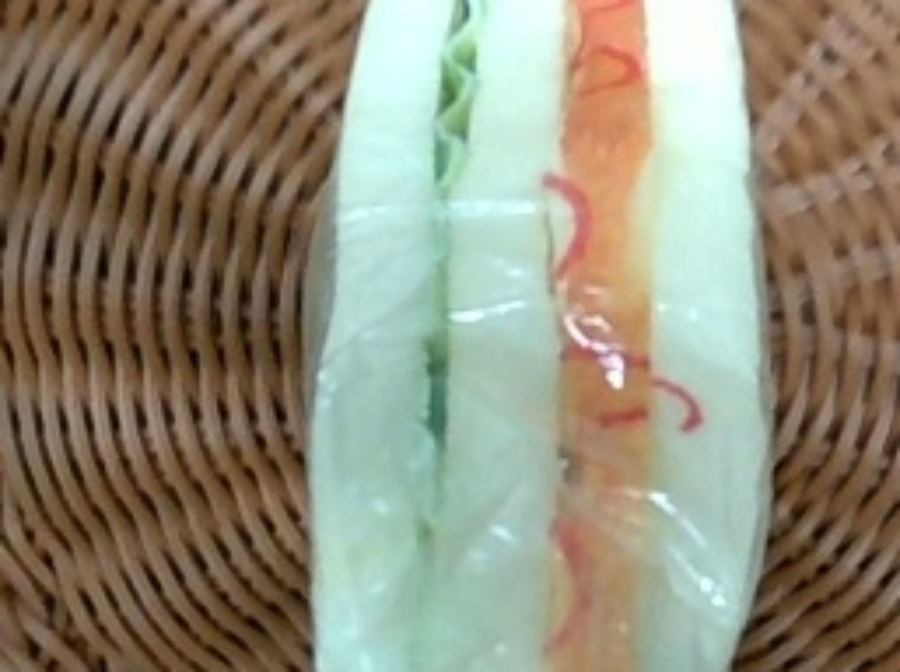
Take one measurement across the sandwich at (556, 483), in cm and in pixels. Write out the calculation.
True size ≈ 4.8 cm
Edges: (309, 483), (768, 483)
Size in the image = 768 − 309 = 459 px
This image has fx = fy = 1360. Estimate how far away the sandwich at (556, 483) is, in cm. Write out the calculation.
Depth = focal length × true size / size in the image = 1360 × 4.8 / 459 = 14.2 cm
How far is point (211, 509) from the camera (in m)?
0.23
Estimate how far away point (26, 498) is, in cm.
23.1
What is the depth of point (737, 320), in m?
0.15
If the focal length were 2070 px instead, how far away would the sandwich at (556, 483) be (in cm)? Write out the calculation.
Depth = focal length × true size / size in the image = 2070 × 4.8 / 459 = 21.6 cm
